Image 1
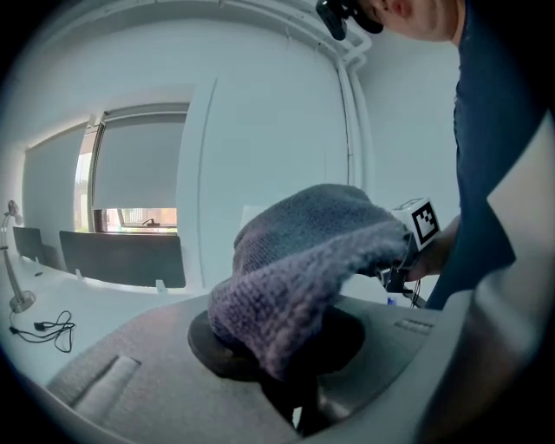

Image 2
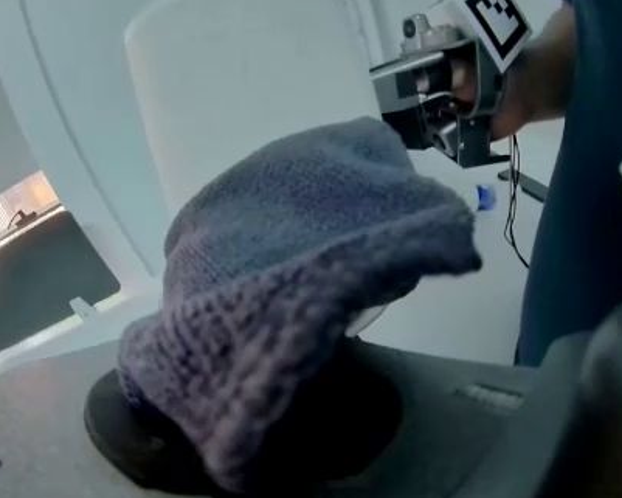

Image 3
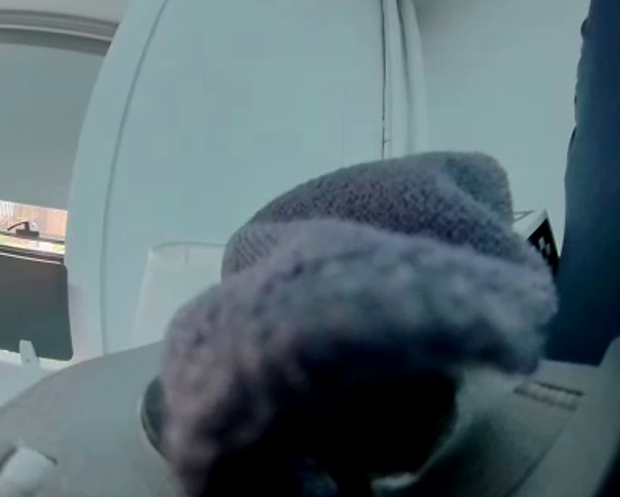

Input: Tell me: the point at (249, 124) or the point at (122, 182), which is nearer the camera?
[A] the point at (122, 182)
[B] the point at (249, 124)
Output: [A] the point at (122, 182)
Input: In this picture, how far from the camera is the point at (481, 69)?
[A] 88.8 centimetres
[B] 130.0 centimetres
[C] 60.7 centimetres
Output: [A] 88.8 centimetres
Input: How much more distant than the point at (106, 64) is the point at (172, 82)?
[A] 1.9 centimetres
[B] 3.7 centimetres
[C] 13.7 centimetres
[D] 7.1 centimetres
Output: [C] 13.7 centimetres
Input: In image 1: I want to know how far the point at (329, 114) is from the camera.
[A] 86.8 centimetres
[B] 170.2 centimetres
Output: [A] 86.8 centimetres
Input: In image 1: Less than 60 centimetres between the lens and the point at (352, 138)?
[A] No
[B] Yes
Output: [A] No
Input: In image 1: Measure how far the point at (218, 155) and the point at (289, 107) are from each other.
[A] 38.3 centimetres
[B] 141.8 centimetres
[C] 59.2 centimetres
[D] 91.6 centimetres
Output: [C] 59.2 centimetres
